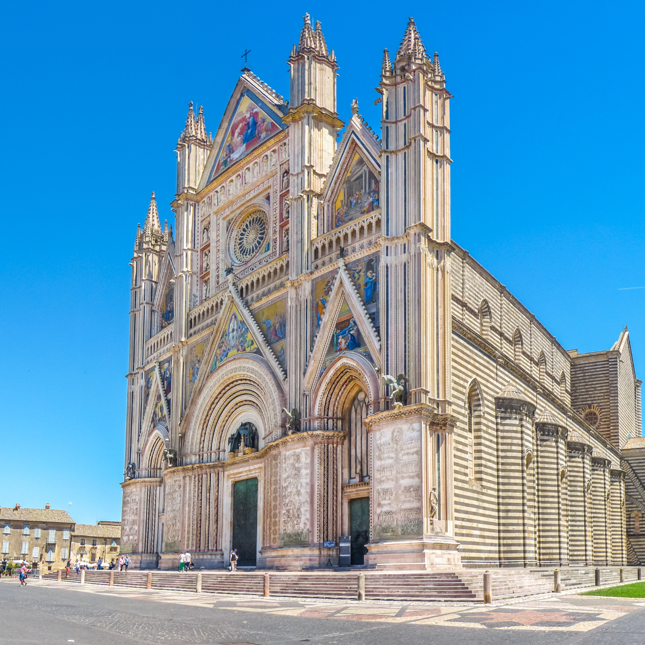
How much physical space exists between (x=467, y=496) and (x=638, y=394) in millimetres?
37121

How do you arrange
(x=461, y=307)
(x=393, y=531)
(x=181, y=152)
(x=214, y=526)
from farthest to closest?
(x=181, y=152)
(x=214, y=526)
(x=461, y=307)
(x=393, y=531)

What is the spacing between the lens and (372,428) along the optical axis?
26125mm

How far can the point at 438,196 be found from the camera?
27812 millimetres

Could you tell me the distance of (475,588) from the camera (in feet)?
66.6

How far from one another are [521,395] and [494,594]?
1194 centimetres

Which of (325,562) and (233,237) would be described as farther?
(233,237)

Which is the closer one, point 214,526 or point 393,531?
point 393,531

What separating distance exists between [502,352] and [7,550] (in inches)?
2251

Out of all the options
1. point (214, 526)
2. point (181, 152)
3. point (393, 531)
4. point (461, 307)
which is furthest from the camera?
point (181, 152)

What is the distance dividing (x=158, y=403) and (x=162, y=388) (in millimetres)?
1026

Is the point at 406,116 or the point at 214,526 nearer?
the point at 406,116

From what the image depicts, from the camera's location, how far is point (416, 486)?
24328 millimetres

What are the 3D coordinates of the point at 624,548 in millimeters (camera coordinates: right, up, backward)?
(16948, -12678, -45250)

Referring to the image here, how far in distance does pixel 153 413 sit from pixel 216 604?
22.6 metres

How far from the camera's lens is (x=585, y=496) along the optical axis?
37.6 m

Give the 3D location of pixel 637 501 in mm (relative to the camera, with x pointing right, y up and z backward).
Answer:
(18903, -10763, -48469)

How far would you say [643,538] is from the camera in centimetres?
4712

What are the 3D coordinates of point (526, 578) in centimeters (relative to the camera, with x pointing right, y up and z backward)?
(561, -703, -2211)

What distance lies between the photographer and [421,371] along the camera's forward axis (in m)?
25.1

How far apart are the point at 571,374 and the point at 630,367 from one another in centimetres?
800

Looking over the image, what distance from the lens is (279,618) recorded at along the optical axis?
51.1ft

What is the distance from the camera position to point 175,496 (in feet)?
121
